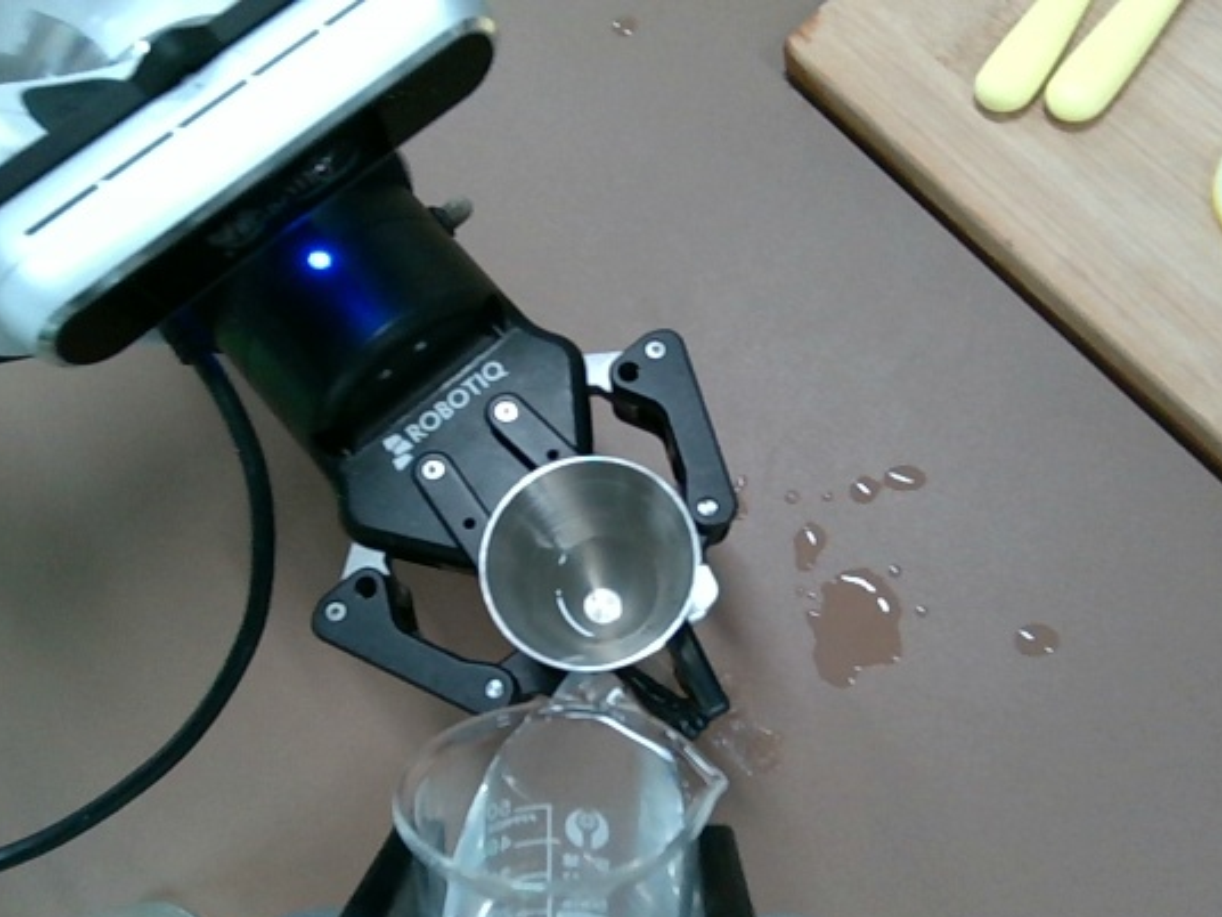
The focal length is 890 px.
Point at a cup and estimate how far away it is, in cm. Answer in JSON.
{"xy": [552, 815], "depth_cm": 16.3}
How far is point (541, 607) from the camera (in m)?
0.203
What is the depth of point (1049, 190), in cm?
31.8
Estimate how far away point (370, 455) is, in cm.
23.3
